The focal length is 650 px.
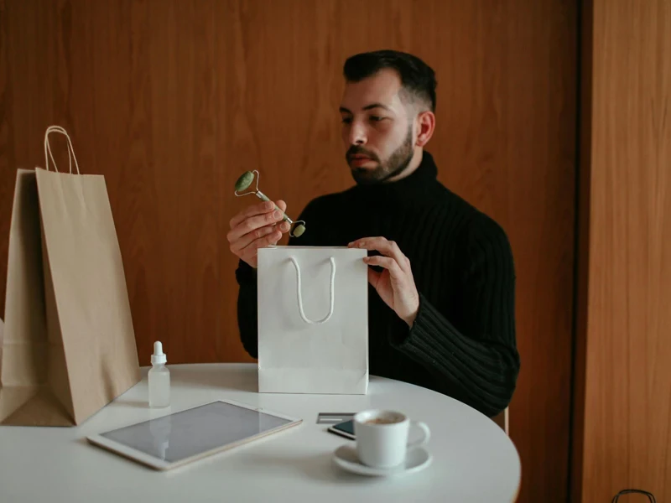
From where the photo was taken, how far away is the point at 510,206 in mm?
1973

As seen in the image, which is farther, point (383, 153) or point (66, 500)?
point (383, 153)

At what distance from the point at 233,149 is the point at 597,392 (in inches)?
51.4

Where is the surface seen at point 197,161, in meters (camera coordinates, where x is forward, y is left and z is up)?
(2.09, 0.44, 0.29)

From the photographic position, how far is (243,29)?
6.67ft

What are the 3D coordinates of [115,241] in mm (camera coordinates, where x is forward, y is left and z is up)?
(1246, 421, 18)

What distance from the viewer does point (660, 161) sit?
1.72m

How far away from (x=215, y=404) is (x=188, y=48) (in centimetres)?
135

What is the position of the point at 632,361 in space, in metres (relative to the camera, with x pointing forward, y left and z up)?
(1.77, -0.82, -0.30)

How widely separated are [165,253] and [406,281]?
45.7 inches

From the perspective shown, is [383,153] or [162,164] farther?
[162,164]

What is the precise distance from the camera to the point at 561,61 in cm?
192

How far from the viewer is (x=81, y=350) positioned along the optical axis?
1050mm

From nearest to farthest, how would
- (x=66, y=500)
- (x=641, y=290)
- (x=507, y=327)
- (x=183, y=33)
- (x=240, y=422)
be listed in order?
(x=66, y=500) < (x=240, y=422) < (x=507, y=327) < (x=641, y=290) < (x=183, y=33)

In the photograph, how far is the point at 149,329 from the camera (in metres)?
2.14

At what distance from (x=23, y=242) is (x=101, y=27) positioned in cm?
130

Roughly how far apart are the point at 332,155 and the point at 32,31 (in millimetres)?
1052

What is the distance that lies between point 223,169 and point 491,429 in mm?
1359

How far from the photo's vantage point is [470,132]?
1.97 metres

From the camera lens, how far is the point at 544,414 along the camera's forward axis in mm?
2000

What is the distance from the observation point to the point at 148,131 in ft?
6.89

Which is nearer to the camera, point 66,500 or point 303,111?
point 66,500

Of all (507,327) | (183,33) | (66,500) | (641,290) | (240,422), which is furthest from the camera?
(183,33)
